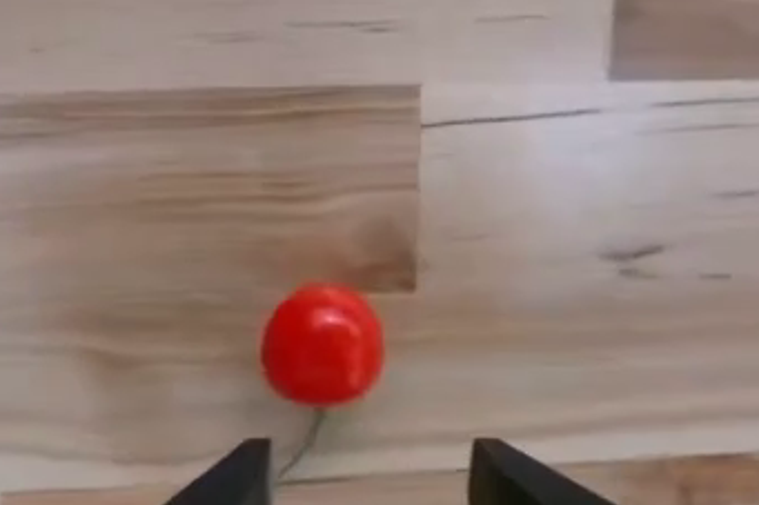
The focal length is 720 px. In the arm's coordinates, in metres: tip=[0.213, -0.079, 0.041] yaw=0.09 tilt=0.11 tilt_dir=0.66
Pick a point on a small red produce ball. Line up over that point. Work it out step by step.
Small red produce ball: at (321, 354)
Where the gripper would land: (352, 391)
Error right in the picture ≈ -0.006 m
Error up in the picture ≈ 0.009 m
Picture right, in the arm's axes = (cos(yaw), sin(yaw)) = (cos(0.09), sin(0.09)) = (0.996, 0.090)
Picture up, in the arm's axes = (-sin(yaw), cos(yaw)) = (-0.090, 0.996)
Move = error right × picture right + error up × picture up = -0.006 × (0.996, 0.090) + 0.009 × (-0.090, 0.996) = (-0.007, 0.008) m
New position = tip + move = (0.213, -0.079) + (-0.007, 0.008) = (0.206, -0.071) m
Distance to move = √((-0.007)² + 0.008²) = 0.011 m
Lined up already (within 0.02 m)? 0.011 < 0.02, so yes
